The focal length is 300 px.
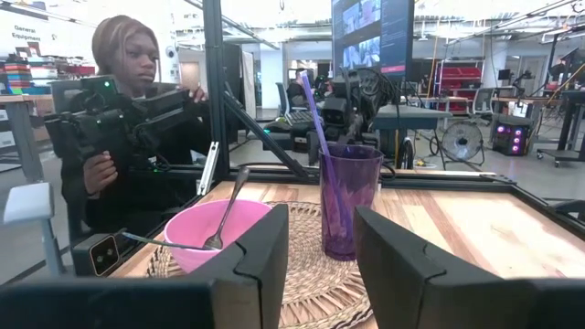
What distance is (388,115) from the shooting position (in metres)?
1.14

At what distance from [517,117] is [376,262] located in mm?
6204

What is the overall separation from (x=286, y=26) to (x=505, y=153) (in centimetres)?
438.8

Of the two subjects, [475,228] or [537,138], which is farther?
[537,138]

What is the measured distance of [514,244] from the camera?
1.591ft

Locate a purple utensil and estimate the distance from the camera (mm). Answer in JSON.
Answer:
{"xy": [314, 109], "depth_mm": 381}

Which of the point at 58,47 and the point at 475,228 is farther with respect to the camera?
the point at 58,47

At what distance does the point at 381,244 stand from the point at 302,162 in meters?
0.80

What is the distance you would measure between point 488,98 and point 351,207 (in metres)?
6.14

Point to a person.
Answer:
[99,174]

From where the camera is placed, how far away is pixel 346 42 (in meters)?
1.37

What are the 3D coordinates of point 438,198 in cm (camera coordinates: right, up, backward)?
(33.6, -7.2, -68.3)

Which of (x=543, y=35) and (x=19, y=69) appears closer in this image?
(x=19, y=69)

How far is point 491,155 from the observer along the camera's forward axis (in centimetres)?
488.4

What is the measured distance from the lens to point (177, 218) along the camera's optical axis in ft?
1.35

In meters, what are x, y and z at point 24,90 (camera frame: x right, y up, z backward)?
(-2.750, 0.793, -2.977)

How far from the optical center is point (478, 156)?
4.90 meters

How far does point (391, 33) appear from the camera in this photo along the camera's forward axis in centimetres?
101.0

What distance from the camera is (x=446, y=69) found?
5294 mm
